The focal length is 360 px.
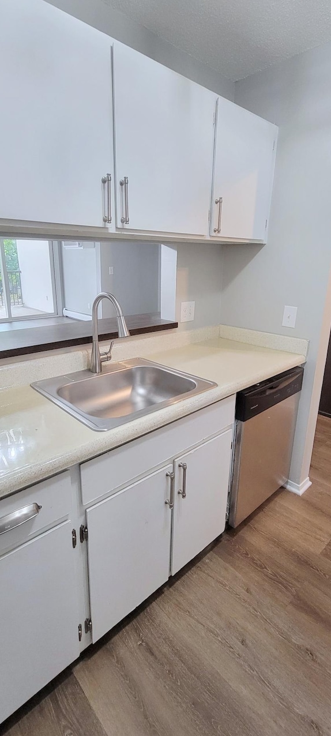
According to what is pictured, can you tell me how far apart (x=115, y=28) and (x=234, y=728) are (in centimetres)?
259

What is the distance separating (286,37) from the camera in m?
1.58

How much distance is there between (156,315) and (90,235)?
0.89 m

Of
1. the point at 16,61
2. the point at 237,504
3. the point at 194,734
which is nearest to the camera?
the point at 16,61

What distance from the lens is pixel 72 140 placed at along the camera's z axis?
108cm

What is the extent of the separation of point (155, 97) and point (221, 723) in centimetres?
212

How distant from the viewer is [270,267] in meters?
2.06

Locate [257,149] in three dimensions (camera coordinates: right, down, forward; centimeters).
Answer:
(47, -110, 177)

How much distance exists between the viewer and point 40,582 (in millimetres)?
1011

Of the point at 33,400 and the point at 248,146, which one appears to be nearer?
the point at 33,400

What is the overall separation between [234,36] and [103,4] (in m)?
0.60

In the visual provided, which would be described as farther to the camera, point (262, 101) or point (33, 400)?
point (262, 101)

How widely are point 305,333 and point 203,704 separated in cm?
164

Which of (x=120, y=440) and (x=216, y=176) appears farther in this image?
(x=216, y=176)

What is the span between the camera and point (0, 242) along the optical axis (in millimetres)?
4550

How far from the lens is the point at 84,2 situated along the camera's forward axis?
4.39ft

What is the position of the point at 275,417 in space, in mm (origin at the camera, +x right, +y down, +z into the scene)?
(567, 252, 1849)

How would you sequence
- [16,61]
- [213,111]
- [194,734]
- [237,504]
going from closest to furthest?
[16,61] < [194,734] < [213,111] < [237,504]

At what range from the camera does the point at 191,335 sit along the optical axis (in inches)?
85.2

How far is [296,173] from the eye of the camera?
1.83 metres

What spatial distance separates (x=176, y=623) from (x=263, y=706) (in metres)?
0.38

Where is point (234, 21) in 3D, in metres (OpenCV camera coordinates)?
(0.30, -1.48, 1.48)

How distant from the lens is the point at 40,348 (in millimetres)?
1460
